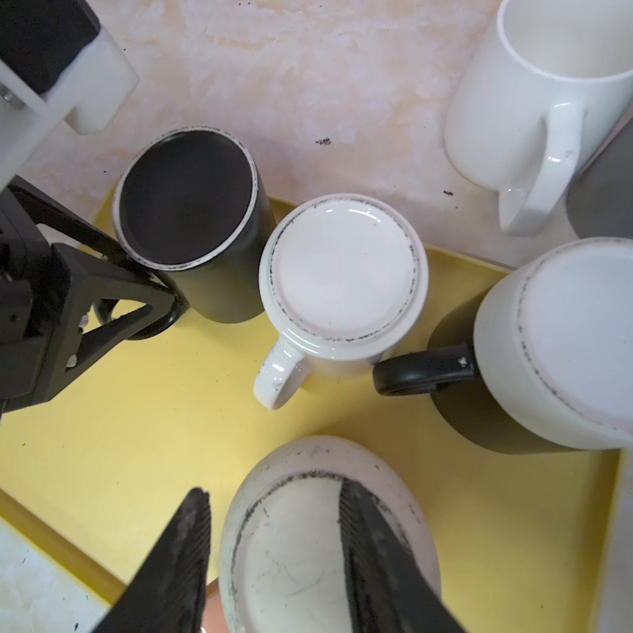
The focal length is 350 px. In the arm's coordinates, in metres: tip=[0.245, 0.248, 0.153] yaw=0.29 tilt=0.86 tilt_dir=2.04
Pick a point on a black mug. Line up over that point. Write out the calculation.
Black mug: pixel (190, 209)
Where the gripper would land: (292, 486)
Error right in the image: about -0.048 m
Error up in the image: about 0.120 m
Image right, in the arm's axes = (cos(yaw), sin(yaw)) = (cos(0.29), sin(0.29)) = (0.958, 0.286)
Image up, in the arm's axes = (-sin(yaw), cos(yaw)) = (-0.286, 0.958)
Move = error right * image right + error up * image up = -0.048 * (0.958, 0.286) + 0.120 * (-0.286, 0.958) = (-0.080, 0.101) m
New position = tip + move = (0.245, 0.248) + (-0.080, 0.101) = (0.165, 0.349) m
Length of the move = sqrt((-0.080)^2 + 0.101^2) = 0.129 m
Lined up to begin with (within 0.02 m)? 0.129 >= 0.02, so no
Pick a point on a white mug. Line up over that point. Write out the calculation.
White mug: pixel (602, 40)
Where the gripper would land: (292, 486)
Error right in the image: about 0.189 m
Error up in the image: about 0.223 m
Image right, in the arm's axes = (cos(yaw), sin(yaw)) = (cos(0.29), sin(0.29)) = (0.958, 0.286)
Image up, in the arm's axes = (-sin(yaw), cos(yaw)) = (-0.286, 0.958)
Move = error right * image right + error up * image up = 0.189 * (0.958, 0.286) + 0.223 * (-0.286, 0.958) = (0.117, 0.268) m
New position = tip + move = (0.245, 0.248) + (0.117, 0.268) = (0.362, 0.516) m
Length of the move = sqrt(0.117^2 + 0.268^2) = 0.292 m
Lined up to begin with (within 0.02 m)? 0.292 >= 0.02, so no
